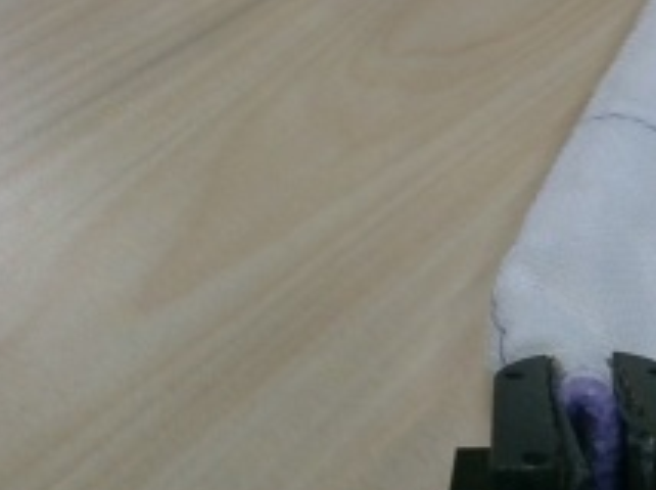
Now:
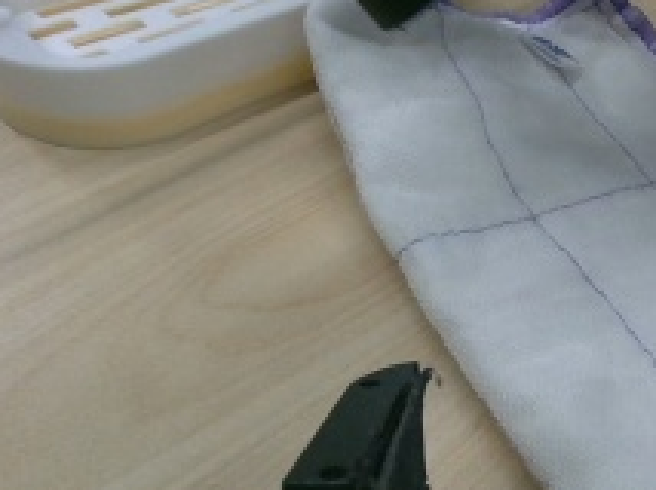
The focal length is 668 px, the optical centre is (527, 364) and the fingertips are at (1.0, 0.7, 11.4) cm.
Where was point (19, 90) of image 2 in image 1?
out of view
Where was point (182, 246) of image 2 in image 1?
[353, 9]
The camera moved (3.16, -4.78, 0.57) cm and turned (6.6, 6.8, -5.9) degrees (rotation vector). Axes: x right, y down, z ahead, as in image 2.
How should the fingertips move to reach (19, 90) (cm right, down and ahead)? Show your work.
In image 1: out of view, so can't triangulate
Estimated depth: about 17.0 cm
Right of the camera: about -13.1 cm
Down from the camera: about -7.1 cm
Offset = (right, down, depth) - fingertips = (-13.1, -7.1, 17.0) - (1.0, 0.7, 11.4) = (-14.1, -7.8, 5.6) cm
Between the fingers? no
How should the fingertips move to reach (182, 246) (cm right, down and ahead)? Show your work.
In image 1: (353, 9)
Lens distortion: small
Corrected for the turn = (353, 9) rotated by (-6.6, -6.8, 5.9) degrees = (311, 73)
Disparity in y = 73 - 246 = -173 px
Pixels from centre = 73 - 364 = -291 px
Depth = (focal length * move down - pixels from centre * move ahead) / disparity = (668 * (-4.78) - (-291) * 0.57) / (-173) = (-3193.04 - (-165.87)) / (-173) = -3027.17 / (-173) = 17.5 cm
Right of the camera = (x - centre x) * depth / focal length = (182 - 527) * 17.5 / 668 = -9.0 cm
Down from the camera = (y - centre y) * depth / focal length = (246 - 364) * 17.5 / 668 = -3.1 cm
Offset = (right, down, depth) - fingertips = (-9.0, -3.1, 17.5) - (1.0, 0.7, 11.4) = (-10.0, -3.8, 6.1) cm
Between the fingers? no
